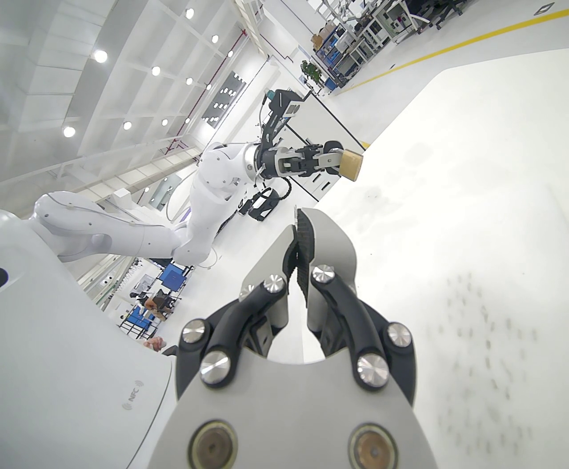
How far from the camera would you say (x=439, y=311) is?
0.21 metres

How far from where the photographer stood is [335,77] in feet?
18.97

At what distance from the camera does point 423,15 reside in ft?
12.13

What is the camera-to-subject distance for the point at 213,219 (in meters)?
0.50

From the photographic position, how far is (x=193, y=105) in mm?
5944

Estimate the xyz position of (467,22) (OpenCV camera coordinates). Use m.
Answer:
(2.411, -2.696, 2.455)

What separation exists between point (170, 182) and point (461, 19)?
6862mm

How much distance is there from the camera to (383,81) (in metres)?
3.78

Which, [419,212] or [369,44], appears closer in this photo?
[419,212]

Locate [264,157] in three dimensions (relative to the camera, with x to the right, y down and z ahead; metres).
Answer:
(-0.039, -0.123, 0.384)

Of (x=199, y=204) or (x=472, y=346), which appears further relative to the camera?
(x=199, y=204)

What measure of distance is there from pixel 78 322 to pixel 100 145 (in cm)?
541.5

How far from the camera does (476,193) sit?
0.824ft

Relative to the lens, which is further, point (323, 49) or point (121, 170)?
point (323, 49)

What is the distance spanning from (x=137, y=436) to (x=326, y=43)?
24.151 feet

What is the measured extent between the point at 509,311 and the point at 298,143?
2233mm

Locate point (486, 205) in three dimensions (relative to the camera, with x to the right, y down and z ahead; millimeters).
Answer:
(231, -23, 231)

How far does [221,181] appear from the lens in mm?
425

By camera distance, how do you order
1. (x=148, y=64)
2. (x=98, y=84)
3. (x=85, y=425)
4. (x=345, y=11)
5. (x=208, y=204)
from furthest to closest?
(x=345, y=11)
(x=148, y=64)
(x=98, y=84)
(x=208, y=204)
(x=85, y=425)

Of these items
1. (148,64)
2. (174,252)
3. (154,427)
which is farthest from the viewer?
(148,64)

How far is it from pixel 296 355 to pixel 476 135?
155.5 centimetres

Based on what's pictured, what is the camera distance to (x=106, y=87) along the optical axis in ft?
10.84

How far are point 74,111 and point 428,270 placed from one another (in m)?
4.86
